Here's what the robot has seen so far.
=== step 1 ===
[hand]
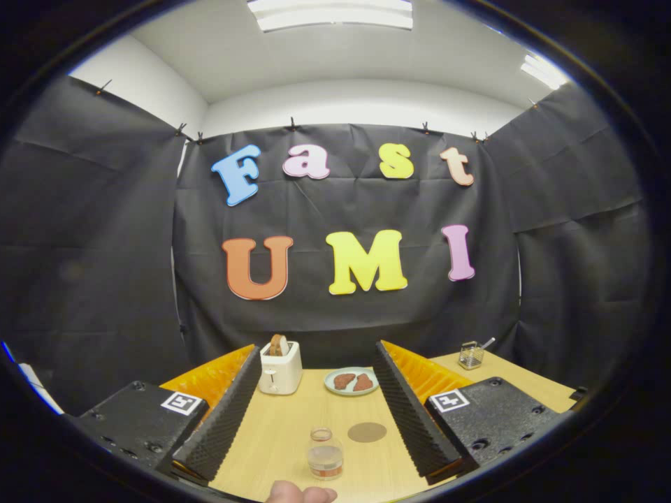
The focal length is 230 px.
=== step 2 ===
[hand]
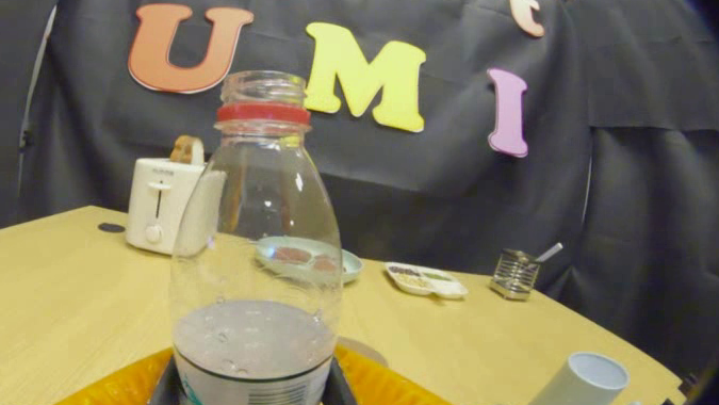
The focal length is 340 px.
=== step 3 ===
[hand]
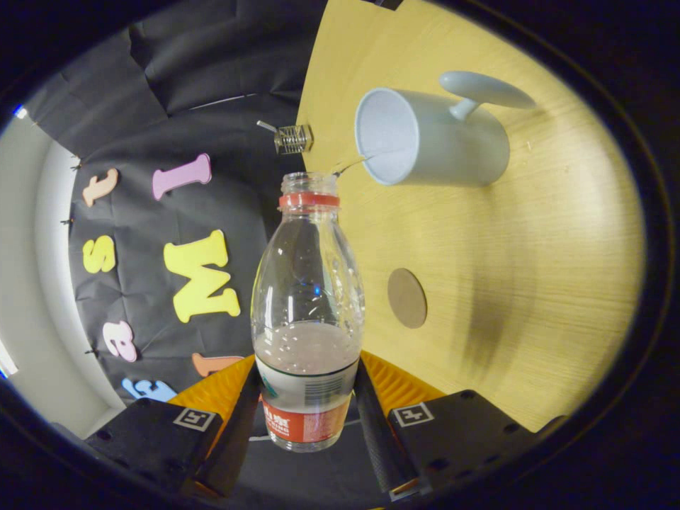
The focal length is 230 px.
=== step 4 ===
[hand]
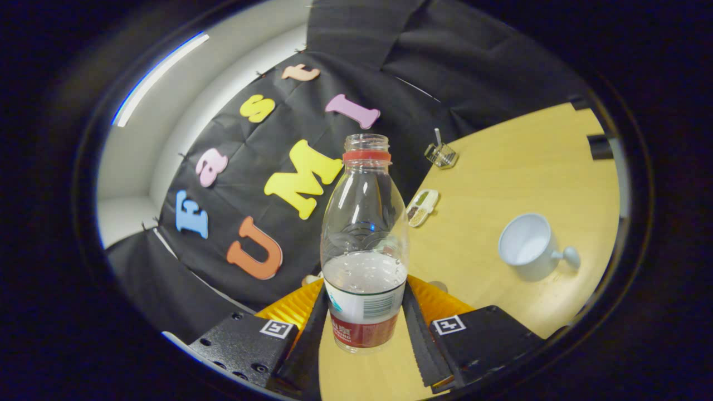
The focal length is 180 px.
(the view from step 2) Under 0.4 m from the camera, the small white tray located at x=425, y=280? No
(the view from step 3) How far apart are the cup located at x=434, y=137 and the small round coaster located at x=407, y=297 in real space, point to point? Approx. 0.274 m
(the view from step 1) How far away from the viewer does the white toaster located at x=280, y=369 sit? Approx. 0.582 m
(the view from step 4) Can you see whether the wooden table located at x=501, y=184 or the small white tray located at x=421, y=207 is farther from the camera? The small white tray
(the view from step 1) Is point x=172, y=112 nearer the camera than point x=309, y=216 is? No
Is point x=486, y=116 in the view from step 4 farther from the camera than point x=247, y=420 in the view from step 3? Yes
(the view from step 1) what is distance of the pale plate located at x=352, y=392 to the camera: Approx. 0.598 m
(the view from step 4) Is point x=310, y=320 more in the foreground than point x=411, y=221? Yes
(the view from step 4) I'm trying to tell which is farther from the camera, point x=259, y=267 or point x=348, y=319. Point x=259, y=267
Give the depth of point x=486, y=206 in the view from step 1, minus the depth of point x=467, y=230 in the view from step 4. 0.625 m
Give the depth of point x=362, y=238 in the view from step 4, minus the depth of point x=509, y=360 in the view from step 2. -0.279 m
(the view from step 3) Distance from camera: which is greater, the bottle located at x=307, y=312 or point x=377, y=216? Point x=377, y=216
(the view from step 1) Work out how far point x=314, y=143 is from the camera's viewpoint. Approx. 1.051 m
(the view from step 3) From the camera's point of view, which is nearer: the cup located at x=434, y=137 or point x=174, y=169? The cup located at x=434, y=137
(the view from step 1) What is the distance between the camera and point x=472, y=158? Approx. 1.067 m
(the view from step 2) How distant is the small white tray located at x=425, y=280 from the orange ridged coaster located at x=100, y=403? Approx. 0.643 m
